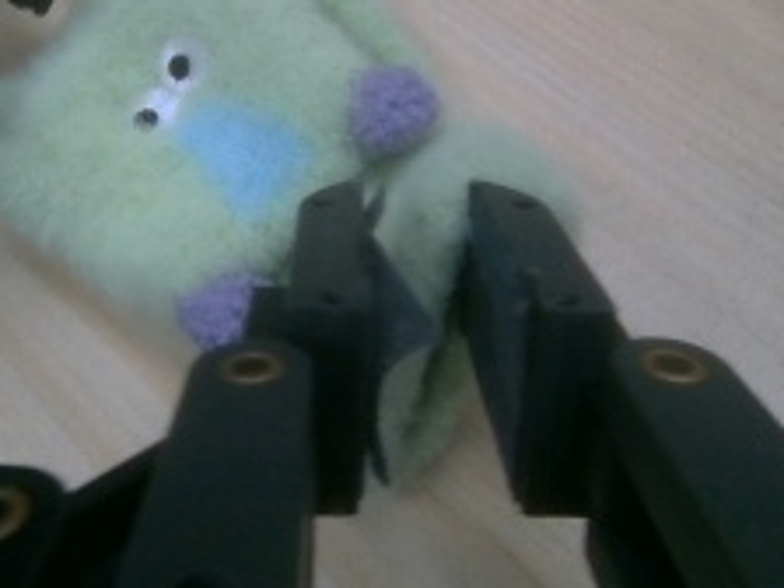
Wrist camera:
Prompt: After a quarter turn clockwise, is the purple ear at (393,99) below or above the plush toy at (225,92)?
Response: Below

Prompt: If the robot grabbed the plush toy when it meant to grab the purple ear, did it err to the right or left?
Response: Left

